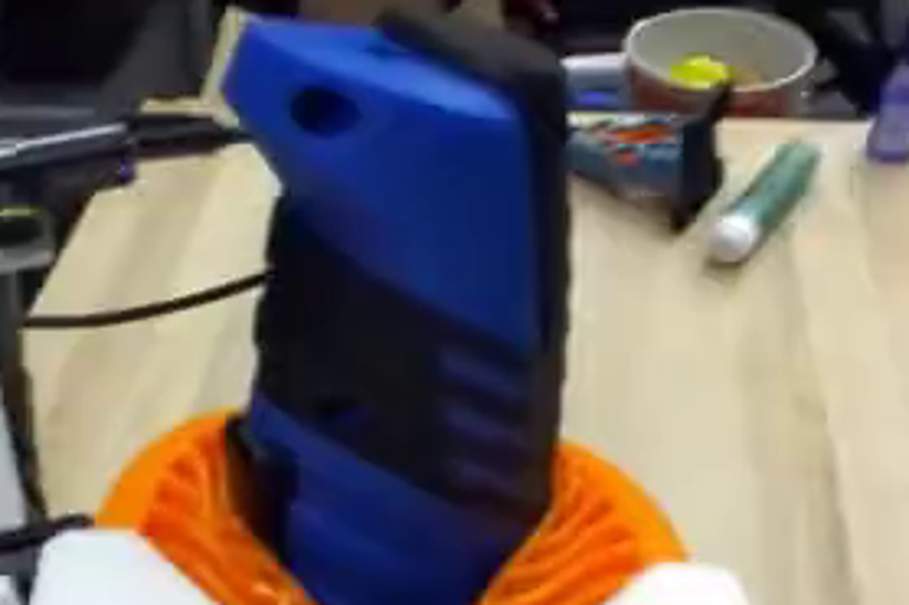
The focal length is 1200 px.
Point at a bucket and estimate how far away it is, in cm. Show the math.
Pixel: (737, 37)
Opposite edges: (625, 56), (814, 65)
Span in the image = √((814 - 625)² + (65 - 56)²) = 189 px
Actual span ≈ 15.3 cm
Depth = focal length × actual span / span in the image = 1200 × 15.3 / 189 = 97.1 cm
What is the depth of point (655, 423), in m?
0.686
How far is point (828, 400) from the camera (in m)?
0.695
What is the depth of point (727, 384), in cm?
70.9
